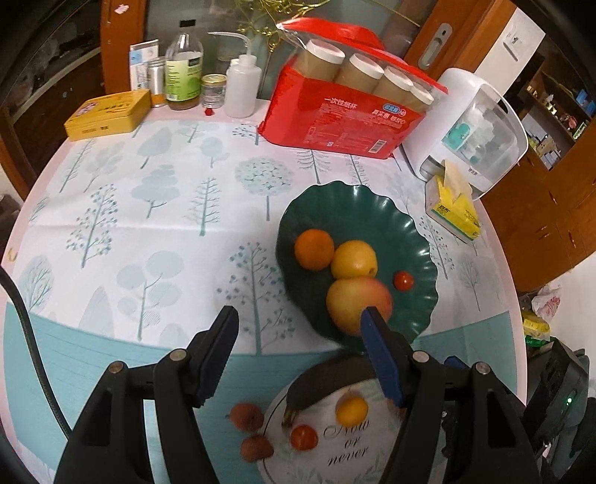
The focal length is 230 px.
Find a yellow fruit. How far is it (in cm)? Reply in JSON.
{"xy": [354, 257], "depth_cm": 23.7}
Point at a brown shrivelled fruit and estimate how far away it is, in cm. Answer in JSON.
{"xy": [247, 417], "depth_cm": 15.9}
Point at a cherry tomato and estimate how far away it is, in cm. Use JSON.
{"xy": [303, 439], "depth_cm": 16.4}
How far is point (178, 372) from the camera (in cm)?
6.4
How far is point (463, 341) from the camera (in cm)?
29.0
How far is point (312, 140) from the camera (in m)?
0.359
